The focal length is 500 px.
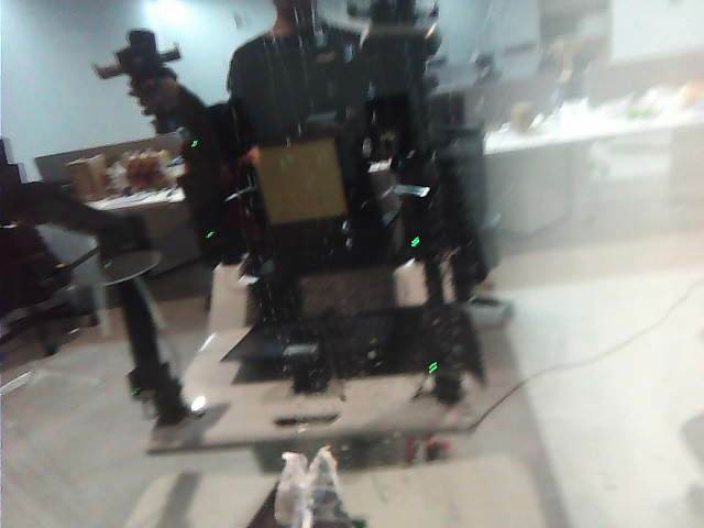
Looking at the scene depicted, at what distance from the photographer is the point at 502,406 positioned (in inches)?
41.92

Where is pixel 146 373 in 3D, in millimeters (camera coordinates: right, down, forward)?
(-448, 235, 1064)

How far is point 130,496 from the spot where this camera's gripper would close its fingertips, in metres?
1.077

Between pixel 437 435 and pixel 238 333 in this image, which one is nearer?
pixel 437 435

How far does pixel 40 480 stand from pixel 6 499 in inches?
2.76

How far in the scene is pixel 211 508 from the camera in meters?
0.919

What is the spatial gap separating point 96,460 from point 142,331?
0.325 m

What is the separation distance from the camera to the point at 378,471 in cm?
93.3

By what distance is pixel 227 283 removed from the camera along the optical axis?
1.509m

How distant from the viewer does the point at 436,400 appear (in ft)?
3.468

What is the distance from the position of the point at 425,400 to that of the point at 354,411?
0.496 ft

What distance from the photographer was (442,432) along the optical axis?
0.993m

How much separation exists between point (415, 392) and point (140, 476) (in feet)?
1.951

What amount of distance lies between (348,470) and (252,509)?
18.4 centimetres

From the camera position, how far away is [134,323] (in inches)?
40.61

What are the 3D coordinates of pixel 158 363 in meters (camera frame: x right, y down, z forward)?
(-0.426, 0.216, 1.072)

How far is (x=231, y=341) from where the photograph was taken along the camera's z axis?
141.3 centimetres

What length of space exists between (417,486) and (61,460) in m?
0.814

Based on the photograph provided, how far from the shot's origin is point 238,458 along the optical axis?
3.370 ft

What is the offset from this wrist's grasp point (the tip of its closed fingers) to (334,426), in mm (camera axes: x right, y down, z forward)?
(-40, 302, 941)

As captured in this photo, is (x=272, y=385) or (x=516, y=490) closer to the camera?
(x=516, y=490)

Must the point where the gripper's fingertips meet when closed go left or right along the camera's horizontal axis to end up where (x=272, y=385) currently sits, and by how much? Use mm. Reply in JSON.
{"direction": "left", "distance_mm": 197}

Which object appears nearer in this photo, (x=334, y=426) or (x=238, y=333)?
(x=334, y=426)

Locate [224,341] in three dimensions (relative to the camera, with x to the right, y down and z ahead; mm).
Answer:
(-378, 224, 1420)
